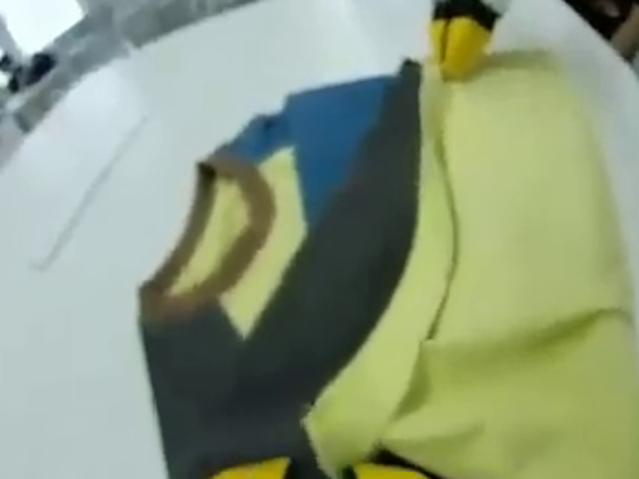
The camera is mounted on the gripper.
The camera sees the surface at [181, 321] at a depth of two hundred seven millimetres.
Relative to the camera, the surface at [19, 327] sits at a depth of two hundred seventy-five millimetres.
The distance of the surface at [19, 327] from the surface at [628, 422] is about four hundred twenty-nine millimetres.
